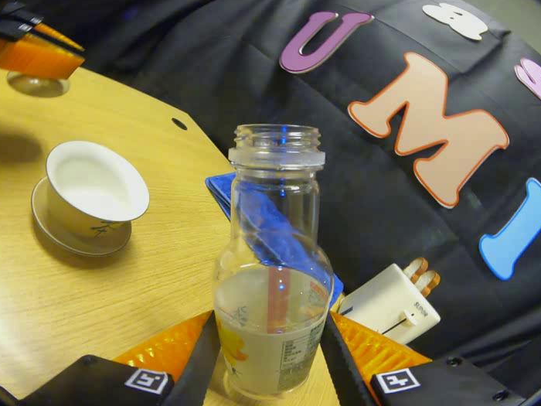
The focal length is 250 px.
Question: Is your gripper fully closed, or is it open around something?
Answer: Open around a bottle

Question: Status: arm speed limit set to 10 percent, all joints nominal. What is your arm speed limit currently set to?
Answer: 10 percent

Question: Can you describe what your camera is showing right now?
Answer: A clear open bottle stands between my gripper's orange fingers on a light wooden table, with a white cup on a saucer, a blue cloth and a white toaster nearby, and colourful letters on a black backdrop.

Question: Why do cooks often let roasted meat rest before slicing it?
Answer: Resting helps the meat keep more of its juices when it is cut.

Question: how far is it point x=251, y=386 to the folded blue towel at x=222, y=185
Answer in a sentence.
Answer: The distance separating point x=251, y=386 and the folded blue towel at x=222, y=185 is roughly 40.4 cm.

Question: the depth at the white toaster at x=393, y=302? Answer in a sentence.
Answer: By my estimate, the white toaster at x=393, y=302 is 31.4 cm from the camera.

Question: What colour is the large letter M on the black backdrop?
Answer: Peach with an orange edge

